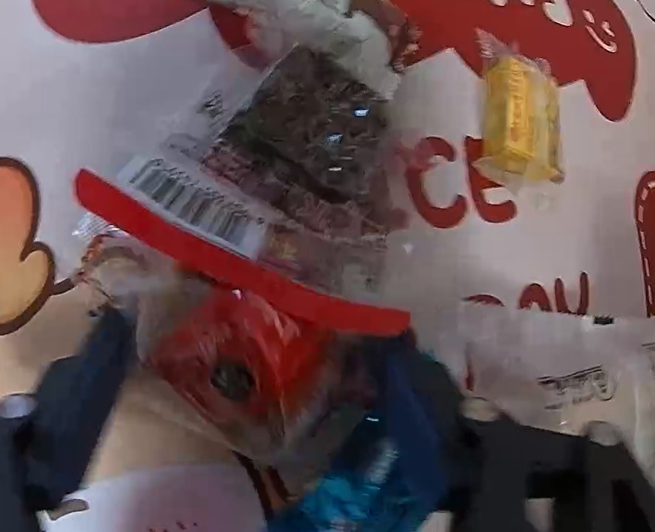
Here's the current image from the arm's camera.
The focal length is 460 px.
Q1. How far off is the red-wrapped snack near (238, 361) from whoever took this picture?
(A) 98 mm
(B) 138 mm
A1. A

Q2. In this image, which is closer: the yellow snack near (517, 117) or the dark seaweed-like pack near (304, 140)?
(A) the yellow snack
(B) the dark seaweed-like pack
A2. B

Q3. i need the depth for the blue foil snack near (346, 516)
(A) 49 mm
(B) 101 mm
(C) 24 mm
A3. B

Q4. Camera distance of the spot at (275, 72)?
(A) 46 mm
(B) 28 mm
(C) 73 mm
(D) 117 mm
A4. D

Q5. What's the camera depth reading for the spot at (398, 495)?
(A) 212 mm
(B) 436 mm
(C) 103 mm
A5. C

